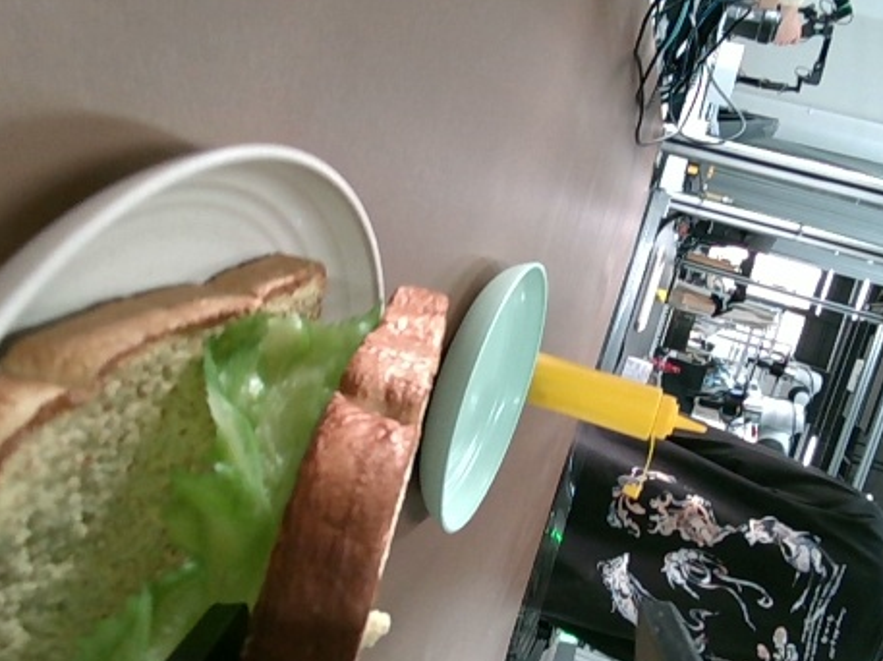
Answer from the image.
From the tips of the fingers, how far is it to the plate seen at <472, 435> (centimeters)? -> Around 41.0 centimeters to the plate seen at <472, 435>.
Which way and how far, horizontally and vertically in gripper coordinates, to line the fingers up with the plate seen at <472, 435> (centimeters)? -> The in-plane displacement from the gripper axis to the plate seen at <472, 435> amounts to 0.7 centimeters to the left and 4.5 centimeters down.
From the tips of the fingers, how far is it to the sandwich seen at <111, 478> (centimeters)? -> Around 8.3 centimeters to the sandwich seen at <111, 478>.
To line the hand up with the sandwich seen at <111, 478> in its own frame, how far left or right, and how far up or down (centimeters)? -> Shift 7.6 centimeters to the left and 3.1 centimeters up.
